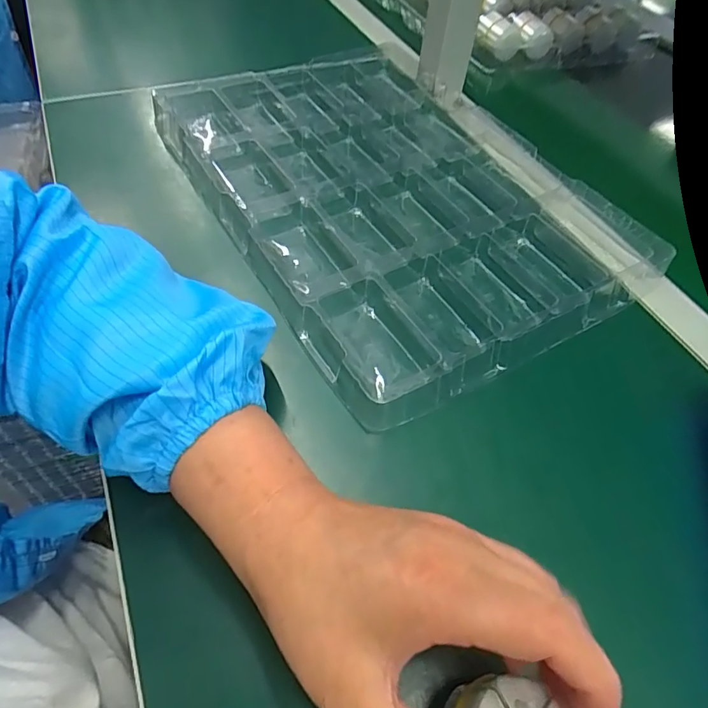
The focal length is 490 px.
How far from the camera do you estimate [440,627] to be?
0.162m

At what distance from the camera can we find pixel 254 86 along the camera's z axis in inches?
20.67

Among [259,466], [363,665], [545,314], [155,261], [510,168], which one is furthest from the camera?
[510,168]

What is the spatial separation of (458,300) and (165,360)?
22.4cm

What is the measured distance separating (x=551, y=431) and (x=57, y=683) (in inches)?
11.53

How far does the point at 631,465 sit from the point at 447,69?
0.448 metres

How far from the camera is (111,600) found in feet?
1.259

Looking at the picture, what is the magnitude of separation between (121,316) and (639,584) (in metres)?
0.313

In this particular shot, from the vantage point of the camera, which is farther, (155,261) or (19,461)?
(19,461)

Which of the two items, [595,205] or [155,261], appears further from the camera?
[595,205]

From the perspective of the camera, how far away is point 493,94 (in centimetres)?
68.5

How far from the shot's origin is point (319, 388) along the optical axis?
331 millimetres

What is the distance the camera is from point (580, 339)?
35.2 centimetres

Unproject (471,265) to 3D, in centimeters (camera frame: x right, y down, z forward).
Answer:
(9.4, -7.1, 39.2)

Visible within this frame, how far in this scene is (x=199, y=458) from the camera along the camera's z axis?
0.218m

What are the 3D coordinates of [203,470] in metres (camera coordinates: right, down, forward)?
(-0.066, 0.051, 0.214)

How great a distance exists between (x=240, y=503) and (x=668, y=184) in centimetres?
175.5

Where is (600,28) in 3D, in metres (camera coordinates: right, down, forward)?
(0.350, -0.462, 0.690)

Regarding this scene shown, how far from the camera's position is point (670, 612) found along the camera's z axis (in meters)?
0.264

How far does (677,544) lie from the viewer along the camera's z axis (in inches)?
11.24

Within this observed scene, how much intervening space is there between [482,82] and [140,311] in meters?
0.630

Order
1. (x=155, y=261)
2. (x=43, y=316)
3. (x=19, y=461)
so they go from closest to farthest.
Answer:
(x=43, y=316), (x=155, y=261), (x=19, y=461)

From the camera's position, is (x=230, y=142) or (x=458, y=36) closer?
(x=230, y=142)
